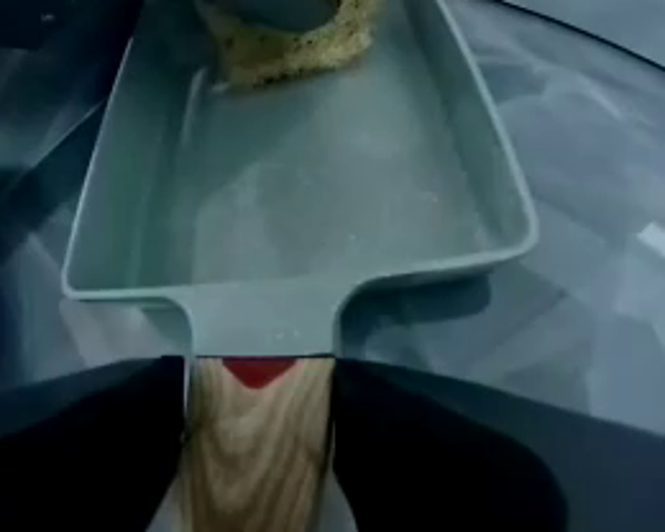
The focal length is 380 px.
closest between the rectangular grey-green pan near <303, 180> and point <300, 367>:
Point <300, 367>.
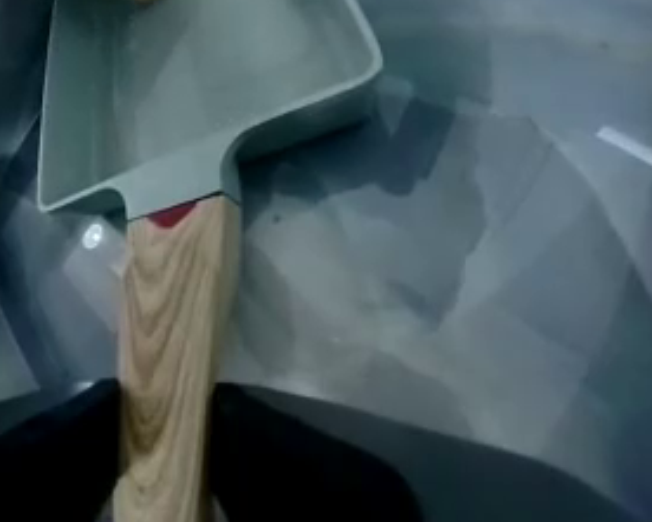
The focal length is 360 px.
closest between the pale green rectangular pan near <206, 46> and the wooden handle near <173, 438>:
The wooden handle.
